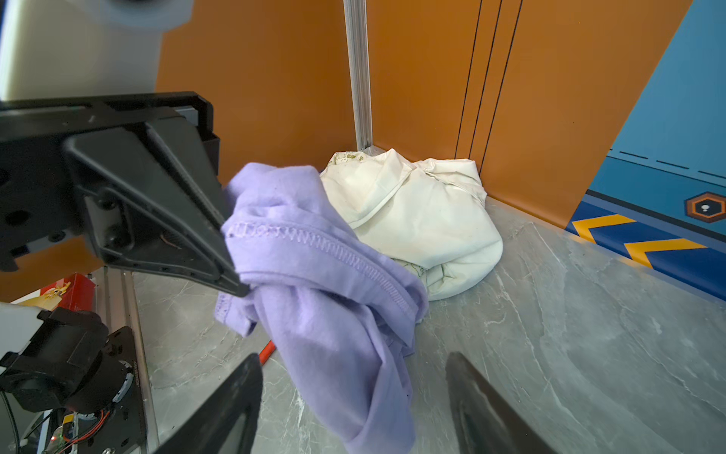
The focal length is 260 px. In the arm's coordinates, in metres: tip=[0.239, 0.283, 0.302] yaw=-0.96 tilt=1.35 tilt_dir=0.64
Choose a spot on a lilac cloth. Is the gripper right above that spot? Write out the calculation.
Lilac cloth: at (338, 305)
Going straight down, the gripper lands at: (358, 393)
Gap right in the picture ~ -0.006 m
Gap up in the picture ~ 0.025 m
Picture right, in the arm's axes = (cos(yaw), sin(yaw)) = (cos(-0.96), sin(-0.96)) = (0.574, -0.819)
Picture up, in the arm's axes = (-sin(yaw), cos(yaw)) = (0.819, 0.574)
Move = gap right * picture right + gap up * picture up = -0.006 * (0.574, -0.819) + 0.025 * (0.819, 0.574) = (0.017, 0.019) m
Goal = tip + move = (0.239, 0.283) + (0.017, 0.019) = (0.256, 0.302) m
Distance to move = sqrt(0.017**2 + 0.019**2) = 0.025 m
Lined up (within 0.02 m)? 0.025 >= 0.02, so no
